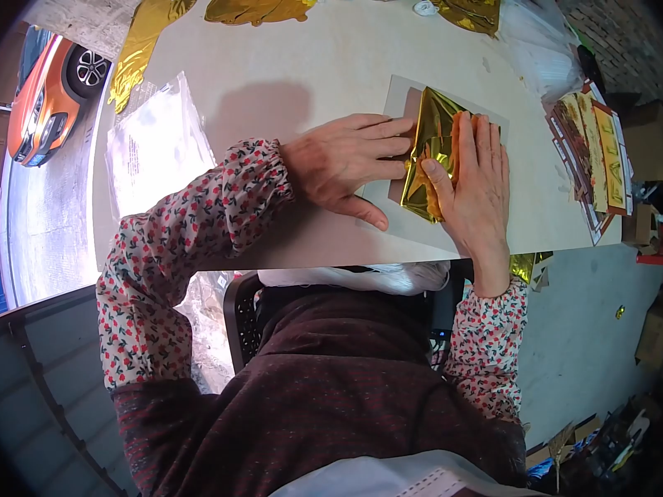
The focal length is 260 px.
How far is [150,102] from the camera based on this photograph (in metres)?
0.278

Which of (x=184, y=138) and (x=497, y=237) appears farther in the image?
(x=184, y=138)

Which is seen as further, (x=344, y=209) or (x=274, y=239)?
(x=274, y=239)

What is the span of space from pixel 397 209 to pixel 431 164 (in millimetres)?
64

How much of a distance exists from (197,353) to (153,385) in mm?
1392

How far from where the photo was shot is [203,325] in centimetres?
125.0

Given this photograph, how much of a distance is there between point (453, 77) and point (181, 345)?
1.428 ft

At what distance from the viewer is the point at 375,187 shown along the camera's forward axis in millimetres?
273

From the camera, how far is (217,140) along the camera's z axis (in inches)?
10.94

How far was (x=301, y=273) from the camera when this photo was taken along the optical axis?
19.15 inches

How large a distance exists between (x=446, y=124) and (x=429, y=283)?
0.286 meters

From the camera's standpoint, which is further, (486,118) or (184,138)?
(184,138)

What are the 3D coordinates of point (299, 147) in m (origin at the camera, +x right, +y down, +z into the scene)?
(-0.032, -0.100, 0.236)

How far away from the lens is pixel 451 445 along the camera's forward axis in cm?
16.7

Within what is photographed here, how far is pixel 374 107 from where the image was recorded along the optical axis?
258mm

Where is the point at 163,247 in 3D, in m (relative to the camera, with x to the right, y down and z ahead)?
(-0.152, -0.001, 0.194)

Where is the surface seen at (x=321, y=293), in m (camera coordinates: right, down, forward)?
(-0.020, 0.085, 0.478)

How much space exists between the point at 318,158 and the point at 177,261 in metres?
0.167

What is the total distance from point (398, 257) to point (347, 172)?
11.2cm

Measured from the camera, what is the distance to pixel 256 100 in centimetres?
26.8

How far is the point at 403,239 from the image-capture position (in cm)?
27.8
